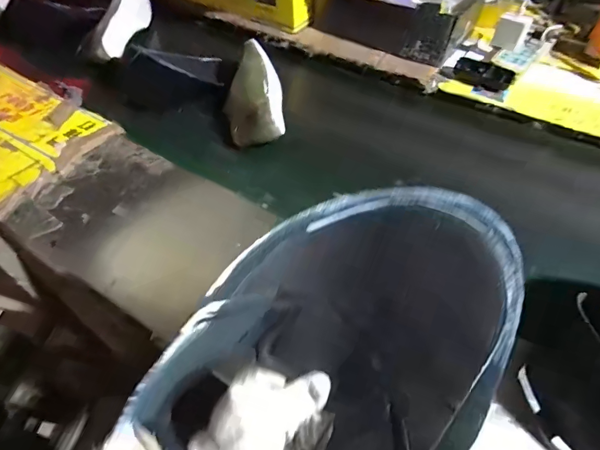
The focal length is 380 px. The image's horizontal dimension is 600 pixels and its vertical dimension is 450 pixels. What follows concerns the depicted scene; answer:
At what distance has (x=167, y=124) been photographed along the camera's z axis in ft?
2.389

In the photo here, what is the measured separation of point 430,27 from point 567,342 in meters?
0.634

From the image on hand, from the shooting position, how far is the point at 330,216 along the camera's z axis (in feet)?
0.793

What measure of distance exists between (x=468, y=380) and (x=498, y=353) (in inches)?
1.06

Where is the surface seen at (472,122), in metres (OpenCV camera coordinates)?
(0.324, -0.191, 0.705)

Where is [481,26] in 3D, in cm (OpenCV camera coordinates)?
(41.6, -45.4, 86.5)

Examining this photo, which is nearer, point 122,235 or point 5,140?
point 5,140

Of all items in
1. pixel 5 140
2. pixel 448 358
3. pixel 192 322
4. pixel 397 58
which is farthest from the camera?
pixel 397 58

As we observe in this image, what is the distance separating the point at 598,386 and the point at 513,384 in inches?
3.56

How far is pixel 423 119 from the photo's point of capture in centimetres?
76.1

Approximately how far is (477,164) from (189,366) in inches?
24.58

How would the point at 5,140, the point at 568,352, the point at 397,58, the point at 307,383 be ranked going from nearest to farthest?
the point at 307,383
the point at 568,352
the point at 5,140
the point at 397,58

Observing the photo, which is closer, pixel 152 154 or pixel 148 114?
pixel 152 154

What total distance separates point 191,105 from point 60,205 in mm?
321

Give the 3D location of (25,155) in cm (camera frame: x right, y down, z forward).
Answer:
(-41.7, -10.5, 57.6)

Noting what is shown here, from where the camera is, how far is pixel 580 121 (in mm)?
673

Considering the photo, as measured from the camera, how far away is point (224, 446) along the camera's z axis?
0.267m

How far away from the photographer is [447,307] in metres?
0.254

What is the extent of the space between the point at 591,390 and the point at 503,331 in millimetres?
167

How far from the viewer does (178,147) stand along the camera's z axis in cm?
74.3

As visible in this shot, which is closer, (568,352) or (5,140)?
(568,352)

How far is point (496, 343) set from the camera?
24.7 cm

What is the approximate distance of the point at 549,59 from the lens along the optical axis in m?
0.779
